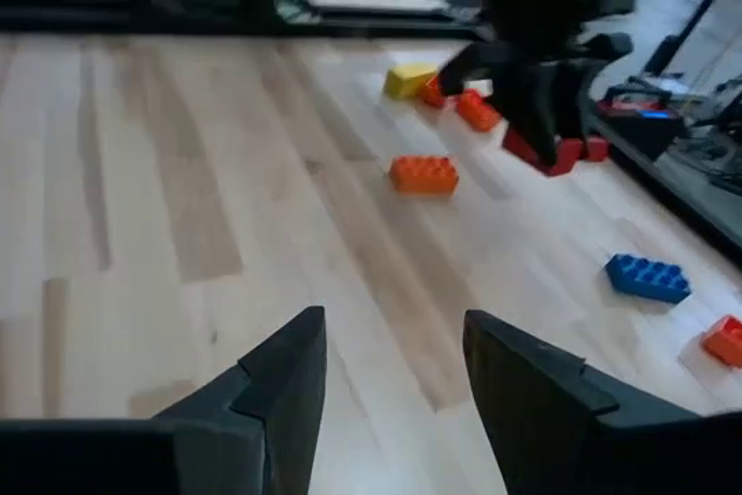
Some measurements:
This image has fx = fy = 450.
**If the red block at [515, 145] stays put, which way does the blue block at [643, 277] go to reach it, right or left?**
left

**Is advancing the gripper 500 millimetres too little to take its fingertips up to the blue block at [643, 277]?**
no

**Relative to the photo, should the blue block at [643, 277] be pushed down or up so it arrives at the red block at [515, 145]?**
up

